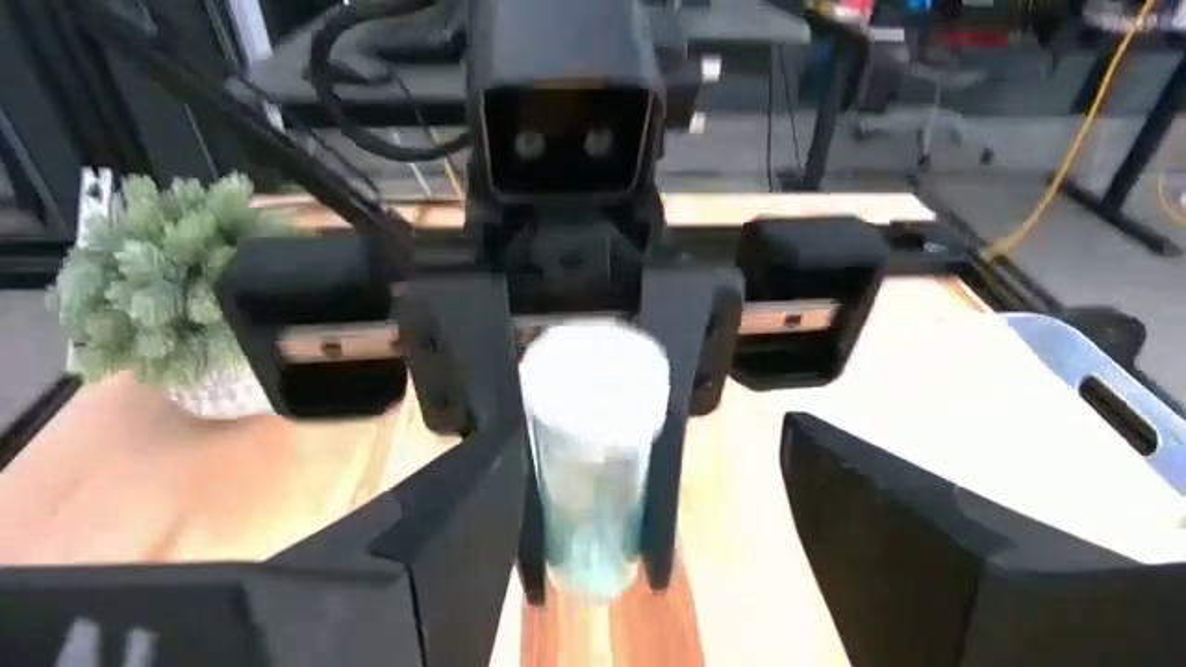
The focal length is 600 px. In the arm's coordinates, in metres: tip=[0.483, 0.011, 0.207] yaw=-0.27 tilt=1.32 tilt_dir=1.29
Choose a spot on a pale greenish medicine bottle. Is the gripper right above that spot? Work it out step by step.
Pale greenish medicine bottle: at (595, 369)
Going straight down, the gripper lands at: (663, 467)
Gap right in the picture ≈ -0.013 m
Gap up in the picture ≈ 0.008 m
Picture right, in the arm's axes = (cos(yaw), sin(yaw)) = (cos(-0.27), sin(-0.27)) = (0.964, -0.267)
Picture up, in the arm's axes = (-sin(yaw), cos(yaw)) = (0.267, 0.964)
Move = gap right × picture right + gap up × picture up = -0.013 × (0.964, -0.267) + 0.008 × (0.267, 0.964) = (-0.010, 0.011) m
Target = tip + move = (0.483, 0.011) + (-0.010, 0.011) = (0.473, 0.022) m
Distance to move = √((-0.010)² + 0.011²) = 0.015 m
Lined up (within 0.02 m)? 0.015 < 0.02, so yes
